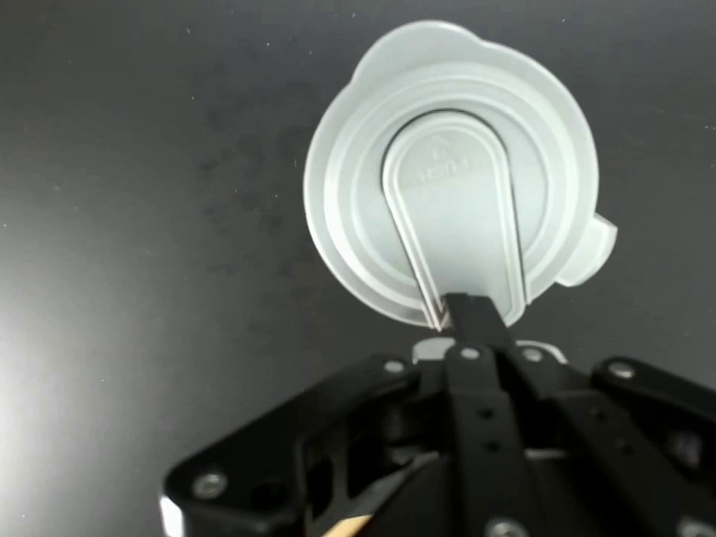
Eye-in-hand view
Of pixel (x=250, y=501) and pixel (x=248, y=230), the camera is closer to pixel (x=250, y=501).
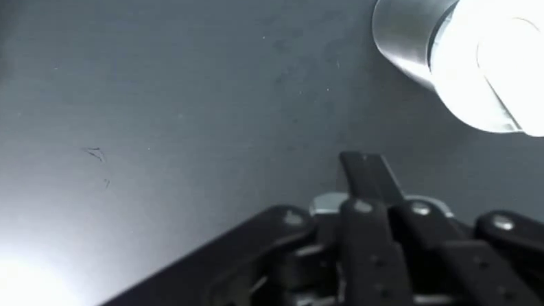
Of pixel (x=291, y=287) and pixel (x=53, y=243), the camera is closer to pixel (x=291, y=287).
